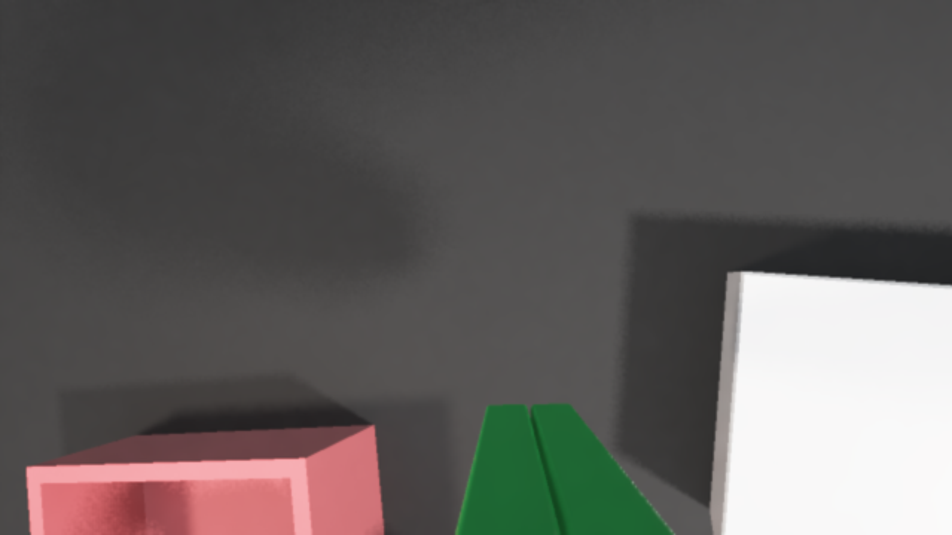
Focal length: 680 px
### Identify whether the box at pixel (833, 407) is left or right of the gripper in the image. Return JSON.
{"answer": "right"}

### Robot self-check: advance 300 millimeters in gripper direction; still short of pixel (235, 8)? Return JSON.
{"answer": false}

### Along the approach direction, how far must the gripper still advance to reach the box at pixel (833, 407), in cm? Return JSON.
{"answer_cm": 3.2}

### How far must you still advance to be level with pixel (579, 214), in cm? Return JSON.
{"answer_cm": 11.0}

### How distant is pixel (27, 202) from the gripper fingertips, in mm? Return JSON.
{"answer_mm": 273}

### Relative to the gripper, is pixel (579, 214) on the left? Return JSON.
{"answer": false}

